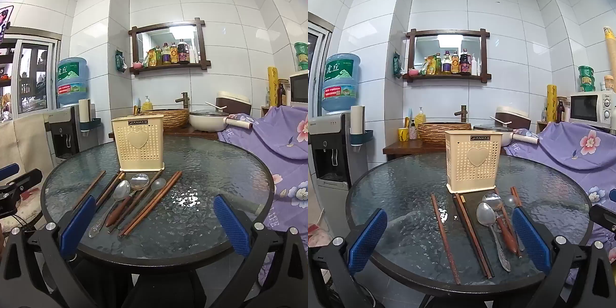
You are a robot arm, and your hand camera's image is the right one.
> How far is the heart emblem at column 472, row 161 from where the picture was taken? Report lengths in centimeters. Reply in plain English.
About 38.8 centimetres from the camera.
> Depth to the spot at column 528, row 208, please. Report lengths in centimeters. Reply in plain English.
The spot at column 528, row 208 sits about 33.0 centimetres away.
> Let me know the depth of the spot at column 439, row 98. Report lengths in centimeters. Reply in plain English.
Its depth is about 133.2 centimetres.
> The spot at column 582, row 162 and the spot at column 355, row 155: which of them is farther from the lens? Reply in plain English.
I'd go with the spot at column 355, row 155.
> For this image, determine the depth of the spot at column 419, row 106. Report lengths in centimeters. Reply in plain English.
The depth is 133.8 centimetres.
> The heart emblem at column 472, row 161 to the spot at column 420, row 245, how far? Report lengths in centimeters. Reply in plain English.
I get 23.6 centimetres.
